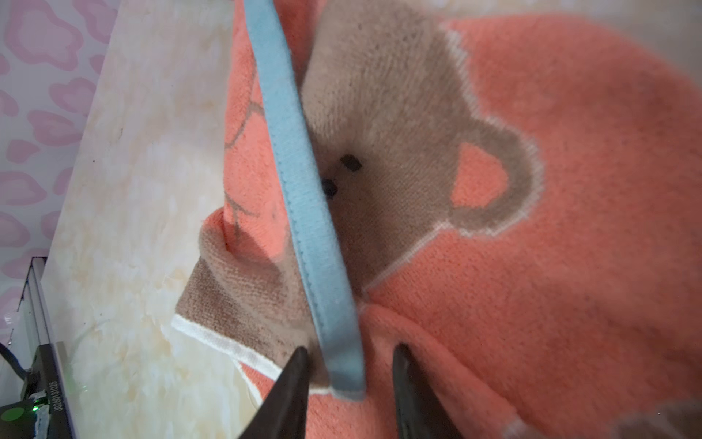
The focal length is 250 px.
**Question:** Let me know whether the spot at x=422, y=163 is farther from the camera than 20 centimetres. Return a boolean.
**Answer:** false

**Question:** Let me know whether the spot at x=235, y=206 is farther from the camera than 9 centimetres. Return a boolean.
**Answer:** true

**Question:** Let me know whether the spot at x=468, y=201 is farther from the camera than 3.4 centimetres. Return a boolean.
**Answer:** true

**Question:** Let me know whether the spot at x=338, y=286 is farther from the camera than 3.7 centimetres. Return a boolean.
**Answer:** true

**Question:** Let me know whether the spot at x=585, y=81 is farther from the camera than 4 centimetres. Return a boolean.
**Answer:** true

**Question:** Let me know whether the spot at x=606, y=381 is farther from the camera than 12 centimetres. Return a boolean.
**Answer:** false

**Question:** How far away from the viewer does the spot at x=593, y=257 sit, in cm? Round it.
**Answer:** approx. 7 centimetres

